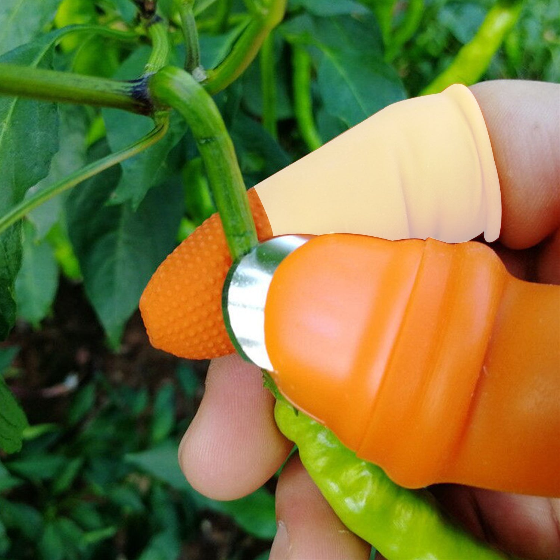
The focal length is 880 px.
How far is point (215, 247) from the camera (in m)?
0.13
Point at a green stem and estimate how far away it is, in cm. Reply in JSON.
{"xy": [210, 152], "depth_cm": 12.0}
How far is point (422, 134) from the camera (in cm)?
14.1
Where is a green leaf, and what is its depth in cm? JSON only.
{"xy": [120, 243], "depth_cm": 19.9}
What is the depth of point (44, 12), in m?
0.15
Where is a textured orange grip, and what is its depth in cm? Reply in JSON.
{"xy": [195, 291], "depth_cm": 13.3}
